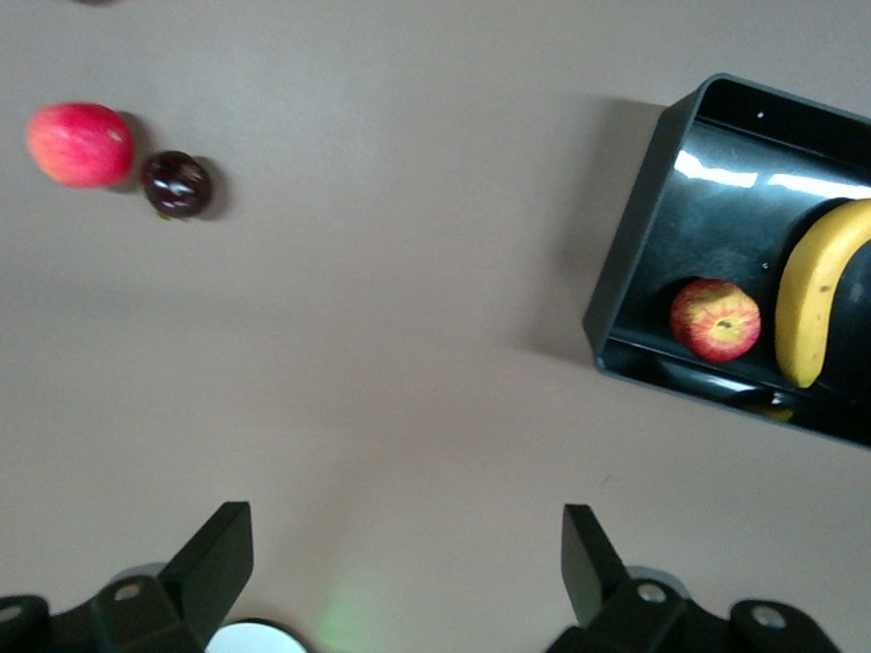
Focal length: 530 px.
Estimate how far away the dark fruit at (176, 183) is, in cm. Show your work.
True span ≈ 5.7 cm
Endpoints: (154, 206), (198, 162)
Span in the image = √((198 − 154)² + (206 − 162)²) = 62 px
Distance = focal length × true span / span in the image = 530 × 5.7 / 62 = 48.7 cm
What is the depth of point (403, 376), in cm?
56.2
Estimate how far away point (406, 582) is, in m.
0.640
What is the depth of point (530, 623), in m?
0.648
